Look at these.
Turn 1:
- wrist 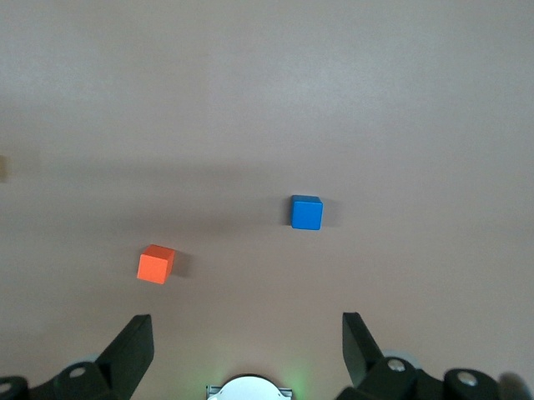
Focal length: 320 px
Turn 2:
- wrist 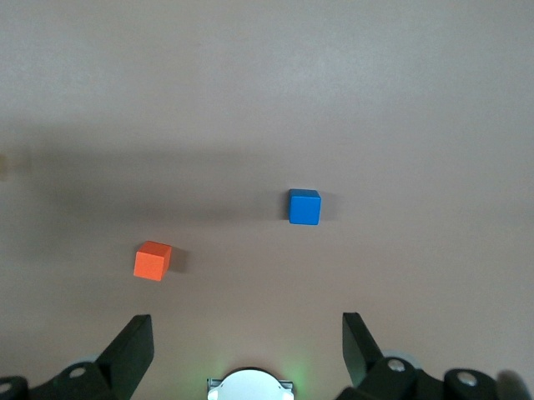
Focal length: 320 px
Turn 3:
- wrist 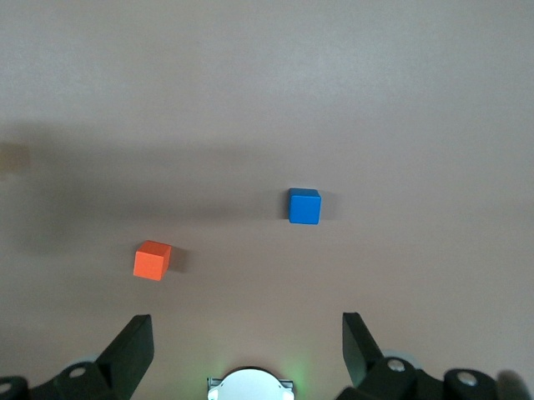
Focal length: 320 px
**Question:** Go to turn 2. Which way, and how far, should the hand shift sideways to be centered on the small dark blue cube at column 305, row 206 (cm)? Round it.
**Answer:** 7 to the right

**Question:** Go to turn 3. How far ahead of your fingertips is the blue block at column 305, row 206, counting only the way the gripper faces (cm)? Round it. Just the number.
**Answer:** 37

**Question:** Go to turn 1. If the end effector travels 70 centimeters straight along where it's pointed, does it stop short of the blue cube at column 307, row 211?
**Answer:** Nope.

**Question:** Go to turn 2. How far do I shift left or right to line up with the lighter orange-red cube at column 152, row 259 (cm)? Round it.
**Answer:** 19 to the left

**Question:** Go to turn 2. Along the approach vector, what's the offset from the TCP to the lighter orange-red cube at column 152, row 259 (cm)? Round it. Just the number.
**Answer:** 40

